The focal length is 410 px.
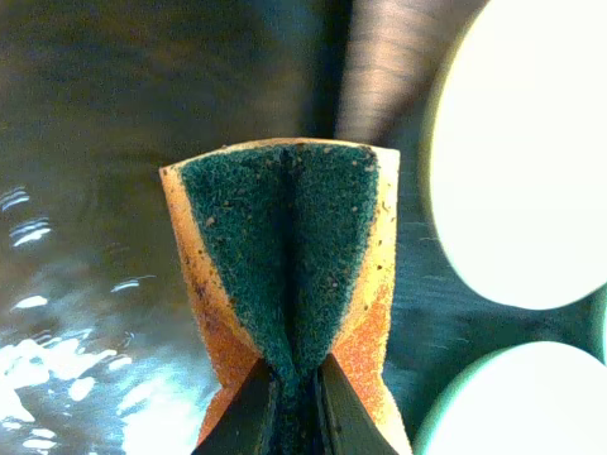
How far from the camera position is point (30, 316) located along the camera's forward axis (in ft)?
0.523

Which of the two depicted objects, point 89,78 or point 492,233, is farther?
point 492,233

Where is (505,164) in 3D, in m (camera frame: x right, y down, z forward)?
(0.105, -0.033, 0.216)

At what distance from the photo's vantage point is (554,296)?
0.251m

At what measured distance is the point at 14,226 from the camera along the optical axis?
154 millimetres

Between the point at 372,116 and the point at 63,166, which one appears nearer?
the point at 63,166

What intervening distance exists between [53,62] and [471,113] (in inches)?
7.18

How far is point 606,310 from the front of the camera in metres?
0.278

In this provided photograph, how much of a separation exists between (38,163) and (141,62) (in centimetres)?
5.6

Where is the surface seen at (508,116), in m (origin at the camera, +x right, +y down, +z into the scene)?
(0.104, -0.056, 0.210)

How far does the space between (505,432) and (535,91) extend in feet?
0.665

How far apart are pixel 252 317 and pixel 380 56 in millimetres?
167

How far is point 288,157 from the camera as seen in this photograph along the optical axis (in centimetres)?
8.5

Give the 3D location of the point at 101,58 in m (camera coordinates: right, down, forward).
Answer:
(-0.079, -0.066, 0.158)

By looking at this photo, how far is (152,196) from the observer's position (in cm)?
17.1

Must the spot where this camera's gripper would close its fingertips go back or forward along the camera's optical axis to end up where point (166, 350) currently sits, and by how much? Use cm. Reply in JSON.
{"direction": "forward", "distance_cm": 8.5}

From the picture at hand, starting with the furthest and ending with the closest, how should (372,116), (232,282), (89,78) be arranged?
1. (372,116)
2. (89,78)
3. (232,282)

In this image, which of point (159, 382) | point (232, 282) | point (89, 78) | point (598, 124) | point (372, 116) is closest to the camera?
point (232, 282)

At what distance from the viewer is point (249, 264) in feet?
0.269

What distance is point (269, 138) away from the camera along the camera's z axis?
18.6 centimetres

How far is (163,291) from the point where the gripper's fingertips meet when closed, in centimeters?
10.1

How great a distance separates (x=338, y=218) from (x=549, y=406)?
267 mm

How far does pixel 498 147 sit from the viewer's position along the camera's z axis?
0.212 meters

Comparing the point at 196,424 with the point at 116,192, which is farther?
the point at 196,424

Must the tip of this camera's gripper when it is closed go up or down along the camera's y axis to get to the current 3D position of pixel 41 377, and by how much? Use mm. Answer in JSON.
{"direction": "down", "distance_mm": 27}

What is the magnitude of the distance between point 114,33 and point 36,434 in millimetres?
166

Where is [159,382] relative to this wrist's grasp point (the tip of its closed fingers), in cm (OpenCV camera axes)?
(-6.1, 3.5, 8.6)
